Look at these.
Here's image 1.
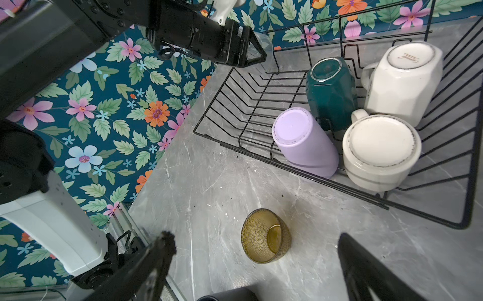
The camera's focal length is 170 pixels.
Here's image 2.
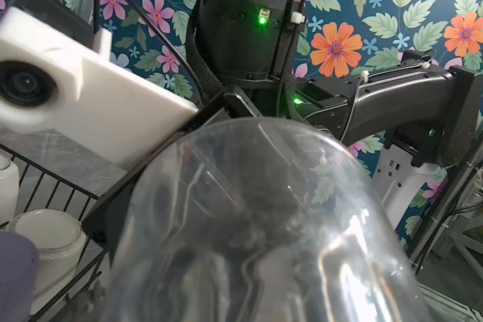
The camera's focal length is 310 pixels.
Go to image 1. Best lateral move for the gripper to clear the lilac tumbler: left.
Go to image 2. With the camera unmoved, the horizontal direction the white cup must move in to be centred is right.
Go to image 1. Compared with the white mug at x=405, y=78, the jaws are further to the left in the image.
